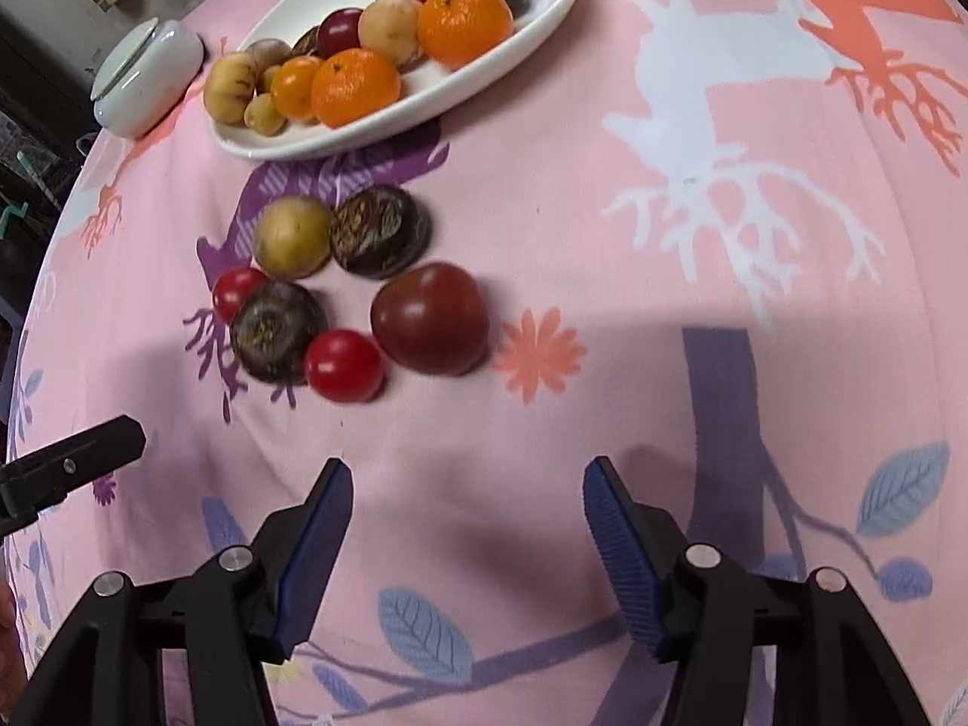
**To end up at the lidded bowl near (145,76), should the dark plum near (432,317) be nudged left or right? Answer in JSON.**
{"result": "left"}

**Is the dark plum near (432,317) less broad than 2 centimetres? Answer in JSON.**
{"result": false}

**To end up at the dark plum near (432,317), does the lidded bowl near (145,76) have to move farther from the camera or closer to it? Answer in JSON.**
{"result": "closer"}

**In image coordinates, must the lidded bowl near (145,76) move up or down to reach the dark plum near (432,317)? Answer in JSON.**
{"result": "down"}

